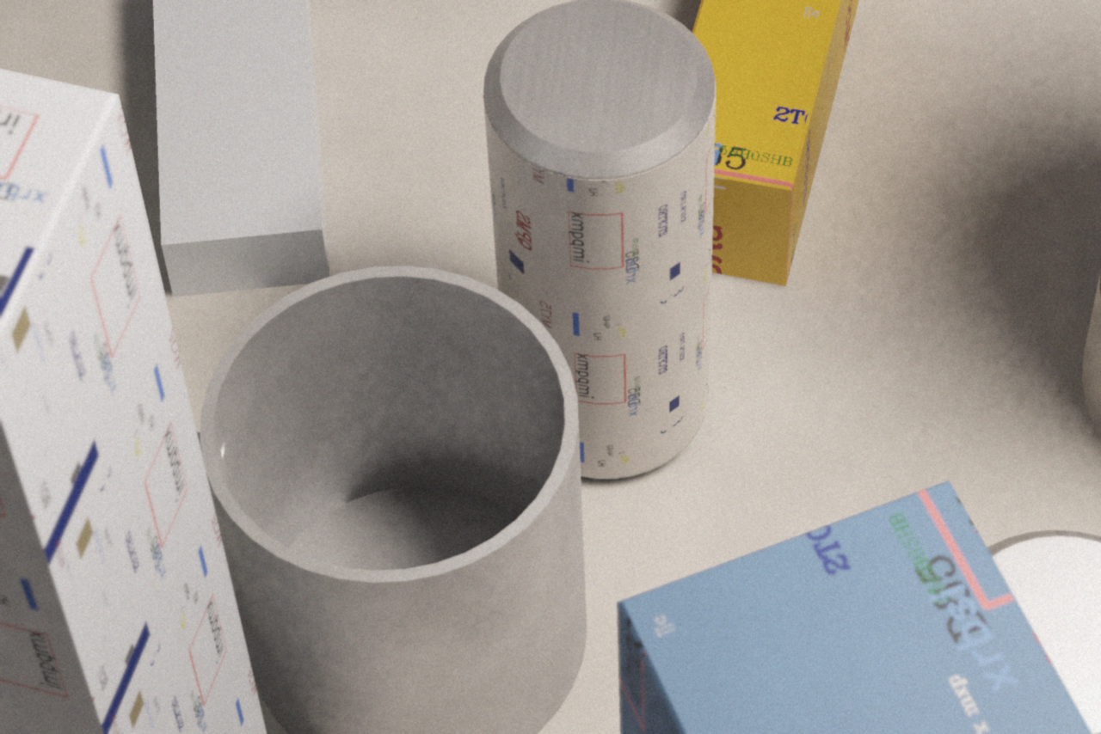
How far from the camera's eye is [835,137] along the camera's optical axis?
84.7cm

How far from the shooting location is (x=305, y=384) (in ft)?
2.392

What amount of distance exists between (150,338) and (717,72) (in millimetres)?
299

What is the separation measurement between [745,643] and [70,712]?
132 millimetres

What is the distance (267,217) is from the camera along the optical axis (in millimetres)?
807

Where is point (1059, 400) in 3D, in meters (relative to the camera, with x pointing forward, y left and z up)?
(0.795, -0.133, -0.009)

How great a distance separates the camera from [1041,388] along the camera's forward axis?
0.797 meters

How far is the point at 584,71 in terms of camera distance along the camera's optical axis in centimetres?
68.9

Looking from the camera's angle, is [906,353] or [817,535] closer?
[817,535]

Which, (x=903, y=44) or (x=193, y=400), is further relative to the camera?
(x=903, y=44)

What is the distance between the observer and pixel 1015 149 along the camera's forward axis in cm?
84.3

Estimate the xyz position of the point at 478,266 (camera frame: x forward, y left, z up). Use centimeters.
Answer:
(82.5, 2.0, 2.7)

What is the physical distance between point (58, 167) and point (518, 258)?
0.795ft

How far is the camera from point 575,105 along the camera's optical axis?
0.684 m

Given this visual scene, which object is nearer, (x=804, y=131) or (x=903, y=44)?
(x=804, y=131)

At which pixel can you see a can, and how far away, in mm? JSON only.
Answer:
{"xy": [610, 216], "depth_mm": 689}

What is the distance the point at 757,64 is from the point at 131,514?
1.006 ft

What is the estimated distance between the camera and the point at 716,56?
2.651 ft
